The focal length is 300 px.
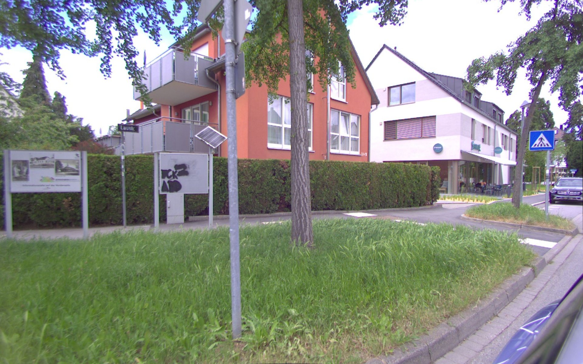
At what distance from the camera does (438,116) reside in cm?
2406

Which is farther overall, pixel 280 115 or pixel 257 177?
pixel 280 115

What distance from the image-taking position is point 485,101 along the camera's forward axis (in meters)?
35.9

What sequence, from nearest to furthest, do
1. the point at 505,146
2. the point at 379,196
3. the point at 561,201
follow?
1. the point at 379,196
2. the point at 561,201
3. the point at 505,146

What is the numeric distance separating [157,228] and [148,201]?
977 millimetres

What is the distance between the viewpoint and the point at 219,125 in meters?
13.1

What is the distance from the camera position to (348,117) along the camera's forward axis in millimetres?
17126

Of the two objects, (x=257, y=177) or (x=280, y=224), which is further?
(x=257, y=177)

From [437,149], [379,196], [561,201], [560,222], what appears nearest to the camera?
[560,222]

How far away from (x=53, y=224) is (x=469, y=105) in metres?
27.1

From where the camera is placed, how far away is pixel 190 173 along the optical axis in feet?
21.1

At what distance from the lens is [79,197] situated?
8183mm

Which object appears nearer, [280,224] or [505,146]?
[280,224]

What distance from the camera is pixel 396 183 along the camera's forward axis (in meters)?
11.9

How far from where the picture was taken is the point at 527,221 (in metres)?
8.94

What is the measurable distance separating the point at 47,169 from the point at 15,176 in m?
0.51

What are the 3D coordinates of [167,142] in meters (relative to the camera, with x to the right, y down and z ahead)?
(-4.66, -1.35, 11.71)

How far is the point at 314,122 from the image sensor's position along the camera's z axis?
14566 mm

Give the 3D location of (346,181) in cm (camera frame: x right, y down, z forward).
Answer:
(213, 11, 1094)

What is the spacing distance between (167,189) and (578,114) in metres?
67.4

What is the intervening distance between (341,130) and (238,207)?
28.7ft

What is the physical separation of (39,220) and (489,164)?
35.5 meters

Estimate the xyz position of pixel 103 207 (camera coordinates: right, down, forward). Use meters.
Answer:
(-5.10, 0.79, 8.38)
